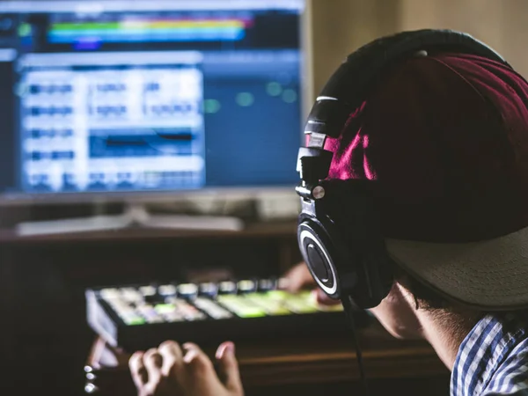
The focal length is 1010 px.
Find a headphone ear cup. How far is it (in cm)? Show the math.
Location: (319, 255)
Edges: (306, 218), (335, 297)
Span in the image = √((335 − 306)² + (297 − 218)²) = 84 px
Real span ≈ 6.7 cm
Distance from the camera = focal length × real span / span in the image = 1010 × 6.7 / 84 = 80.6 cm
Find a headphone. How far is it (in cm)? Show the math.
Location: (351, 203)
Edges: (325, 290), (396, 34)
Span in the image = √((396 − 325)² + (290 − 34)²) = 266 px
Real span ≈ 20.4 cm
Distance from the camera = focal length × real span / span in the image = 1010 × 20.4 / 266 = 77.5 cm
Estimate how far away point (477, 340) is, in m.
0.796
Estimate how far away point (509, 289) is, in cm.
74.9
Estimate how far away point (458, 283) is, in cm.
75.2
